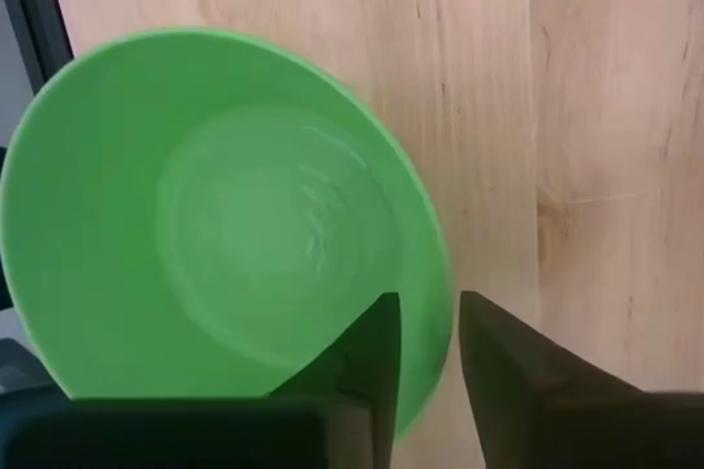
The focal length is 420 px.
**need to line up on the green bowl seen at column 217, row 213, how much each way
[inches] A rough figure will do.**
3 inches to the left, 0 inches up

